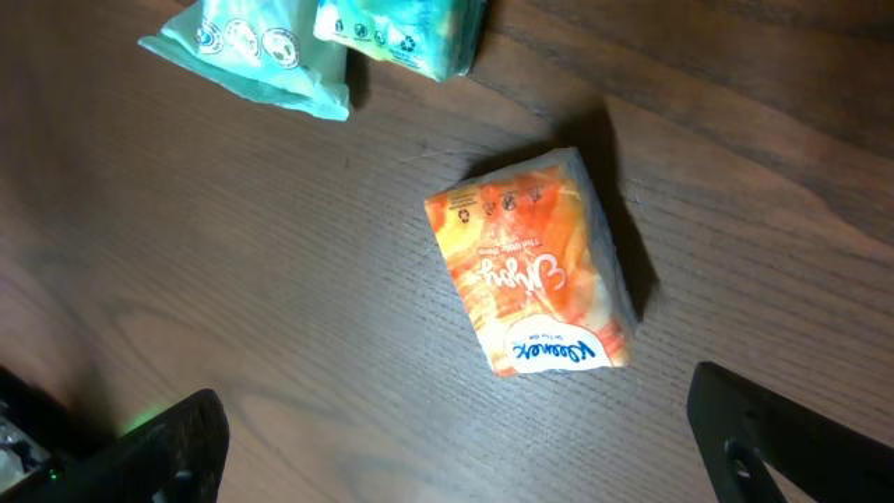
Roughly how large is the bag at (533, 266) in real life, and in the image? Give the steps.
Actual span ≈ 7.2 cm
Edge pixels: (500, 171), (570, 370)
Apparent span = √((570 − 500)² + (370 − 171)²) = 211 px
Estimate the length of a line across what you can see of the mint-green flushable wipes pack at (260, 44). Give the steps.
Actual span ≈ 7.4 cm
Edge pixels: (167, 21), (344, 65)
Apparent span = √((344 − 167)² + (65 − 21)²) = 182 px
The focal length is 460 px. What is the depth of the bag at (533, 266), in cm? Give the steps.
Distance = focal length × actual span / apparent span = 460 × 7.2 / 211 = 15.7 cm
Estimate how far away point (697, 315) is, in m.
0.159
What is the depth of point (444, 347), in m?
0.210
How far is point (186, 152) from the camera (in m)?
0.241
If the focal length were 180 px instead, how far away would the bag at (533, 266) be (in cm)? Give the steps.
Distance = focal length × actual span / apparent span = 180 × 7.2 / 211 = 6.1 cm
